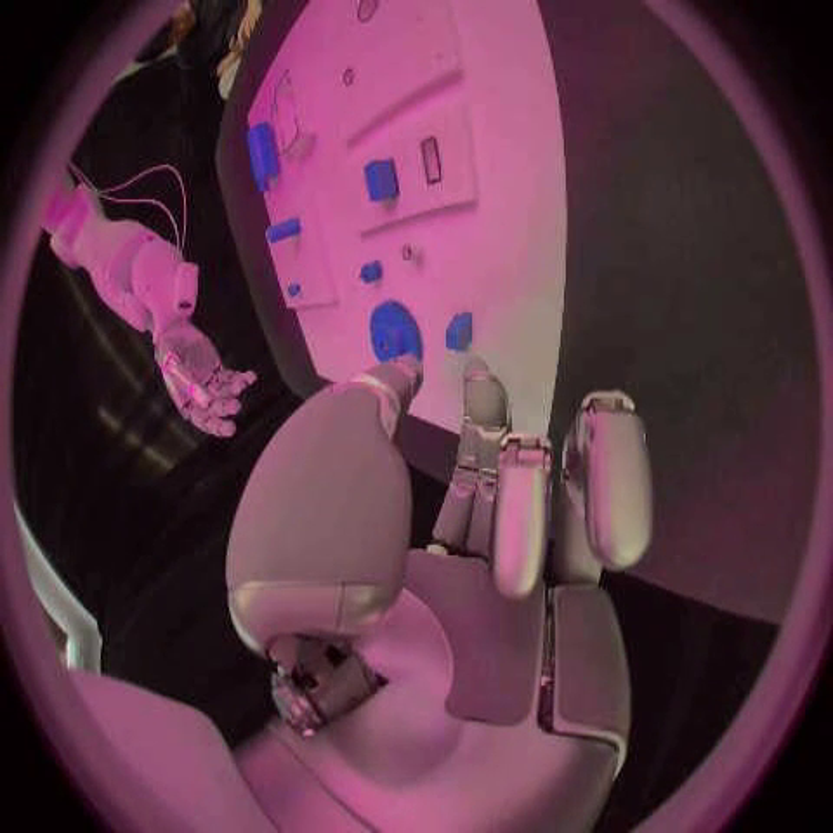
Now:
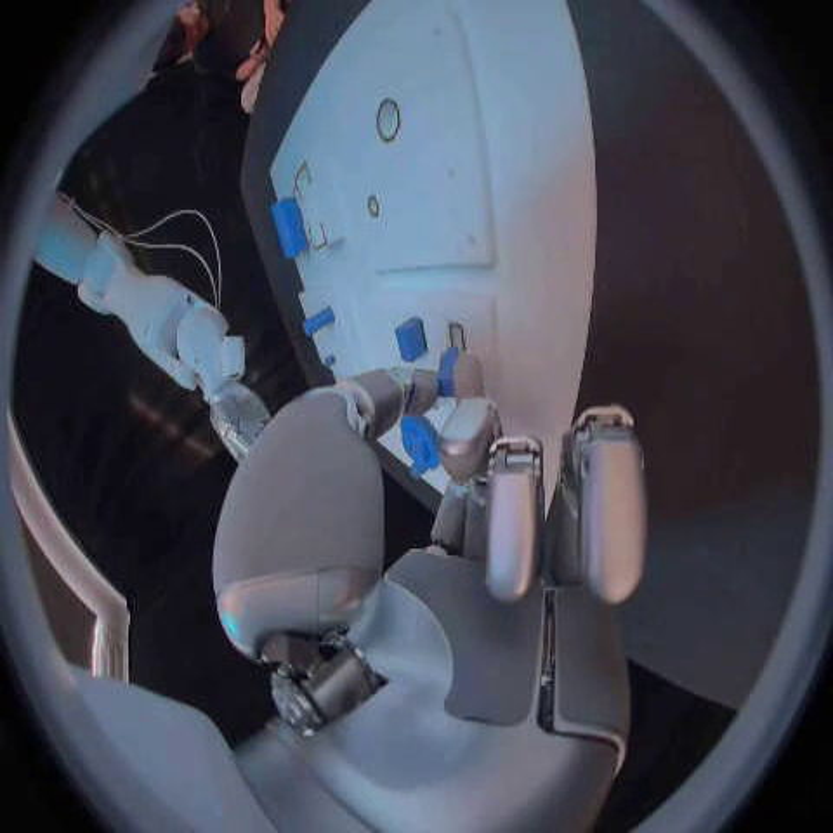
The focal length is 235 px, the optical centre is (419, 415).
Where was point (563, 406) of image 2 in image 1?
[551, 186]
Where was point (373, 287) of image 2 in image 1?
[343, 163]
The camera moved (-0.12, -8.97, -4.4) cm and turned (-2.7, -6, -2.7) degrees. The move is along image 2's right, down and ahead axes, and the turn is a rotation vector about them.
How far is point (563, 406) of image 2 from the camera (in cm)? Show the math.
Same point in image 1: (551, 186)
Lens distortion: too large to triangulate
Depth ≈ 11.8 cm
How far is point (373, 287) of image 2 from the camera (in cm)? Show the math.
Same point in image 1: (343, 163)
Lens distortion: too large to triangulate
Depth ≈ 18.9 cm
